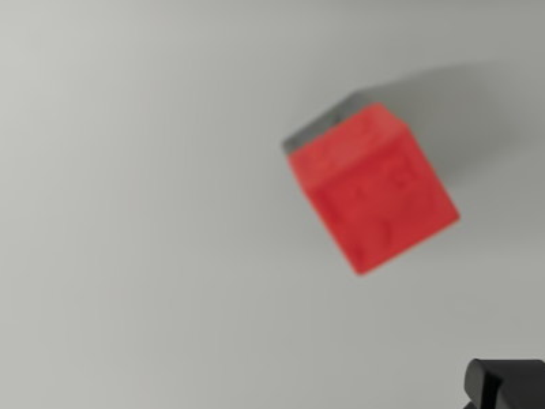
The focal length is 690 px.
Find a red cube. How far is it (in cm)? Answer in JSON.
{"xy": [376, 192], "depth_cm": 31.8}
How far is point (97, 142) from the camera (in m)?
0.42
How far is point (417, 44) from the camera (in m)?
0.40
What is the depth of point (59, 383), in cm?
46.5
